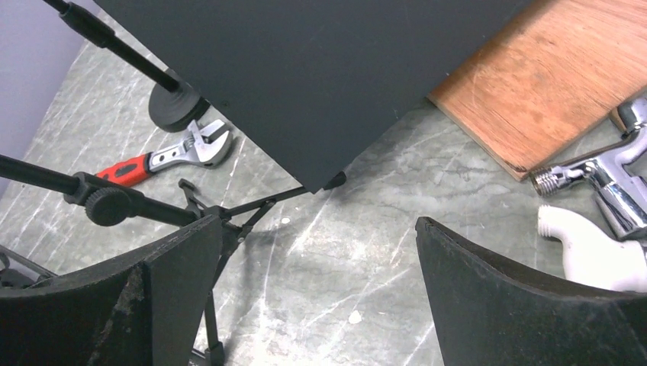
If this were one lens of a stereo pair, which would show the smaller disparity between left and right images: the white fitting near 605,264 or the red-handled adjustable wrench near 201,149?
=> the red-handled adjustable wrench
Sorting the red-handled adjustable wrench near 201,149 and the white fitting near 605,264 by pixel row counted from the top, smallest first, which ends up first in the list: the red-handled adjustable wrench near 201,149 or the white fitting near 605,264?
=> the red-handled adjustable wrench
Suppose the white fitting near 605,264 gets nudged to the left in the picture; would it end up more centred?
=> yes
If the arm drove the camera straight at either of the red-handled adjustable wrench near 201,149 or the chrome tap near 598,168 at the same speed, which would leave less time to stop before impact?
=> the chrome tap
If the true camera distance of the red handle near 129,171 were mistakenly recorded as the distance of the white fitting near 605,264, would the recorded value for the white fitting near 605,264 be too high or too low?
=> too high
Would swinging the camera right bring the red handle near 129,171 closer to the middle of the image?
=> no
